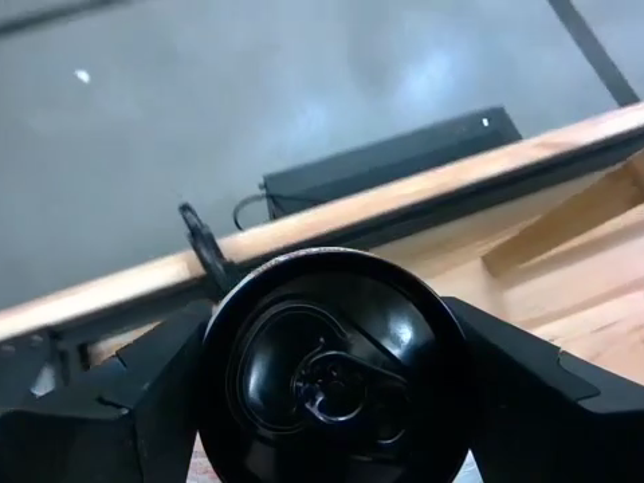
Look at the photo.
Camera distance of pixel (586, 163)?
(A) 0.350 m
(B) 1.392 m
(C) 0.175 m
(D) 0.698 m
(A)
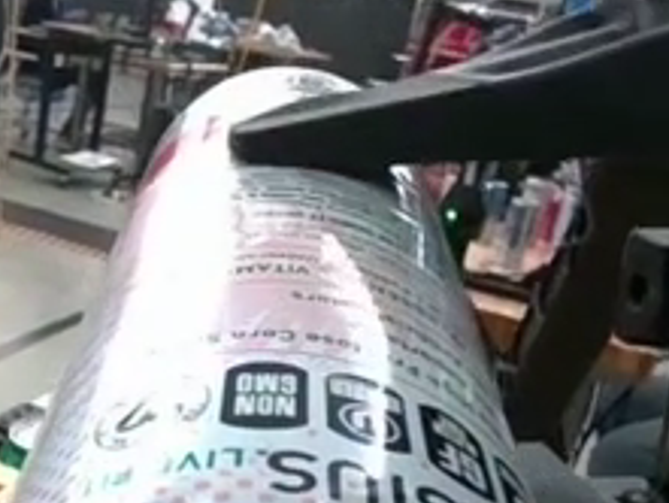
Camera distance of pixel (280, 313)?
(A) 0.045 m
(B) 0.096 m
(B)
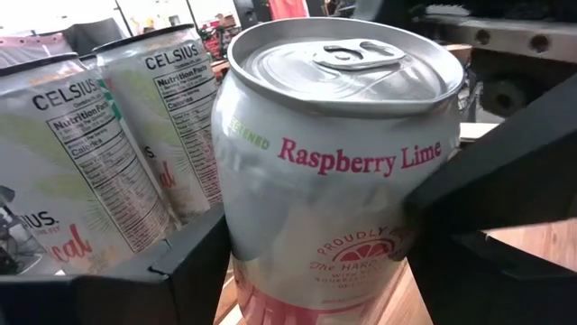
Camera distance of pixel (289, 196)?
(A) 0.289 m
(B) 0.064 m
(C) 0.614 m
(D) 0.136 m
(B)
